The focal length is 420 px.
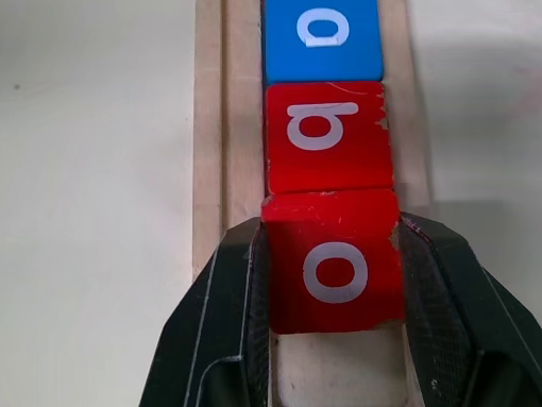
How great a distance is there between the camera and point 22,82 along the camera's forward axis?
0.427 feet

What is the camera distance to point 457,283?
0.067 meters

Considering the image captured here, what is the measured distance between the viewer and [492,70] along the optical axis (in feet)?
0.395

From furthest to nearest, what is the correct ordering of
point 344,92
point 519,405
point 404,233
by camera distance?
point 344,92 → point 404,233 → point 519,405

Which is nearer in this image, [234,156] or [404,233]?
[404,233]

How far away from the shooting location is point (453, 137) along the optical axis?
4.57 inches

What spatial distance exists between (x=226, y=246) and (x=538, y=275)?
8.4cm

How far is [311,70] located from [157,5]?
56 millimetres

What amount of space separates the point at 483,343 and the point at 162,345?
4.6 centimetres

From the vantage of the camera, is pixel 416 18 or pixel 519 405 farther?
pixel 416 18

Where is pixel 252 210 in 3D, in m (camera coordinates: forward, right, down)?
(0.112, -0.005, 0.002)

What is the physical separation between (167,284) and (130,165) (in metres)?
0.036

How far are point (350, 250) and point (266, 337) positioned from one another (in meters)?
0.027

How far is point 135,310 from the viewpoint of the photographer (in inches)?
4.44

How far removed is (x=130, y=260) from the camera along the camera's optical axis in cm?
11.6

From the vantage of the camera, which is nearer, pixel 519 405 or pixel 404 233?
pixel 519 405

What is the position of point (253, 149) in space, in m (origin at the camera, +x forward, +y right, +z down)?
(0.115, -0.005, -0.015)

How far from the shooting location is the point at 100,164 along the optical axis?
0.122 m

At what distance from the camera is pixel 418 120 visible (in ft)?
0.381

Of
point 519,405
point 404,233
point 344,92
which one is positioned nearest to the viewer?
point 519,405

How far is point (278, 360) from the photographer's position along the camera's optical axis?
4.13 inches

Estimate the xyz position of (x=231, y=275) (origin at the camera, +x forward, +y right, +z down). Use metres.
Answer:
(0.073, -0.007, 0.012)
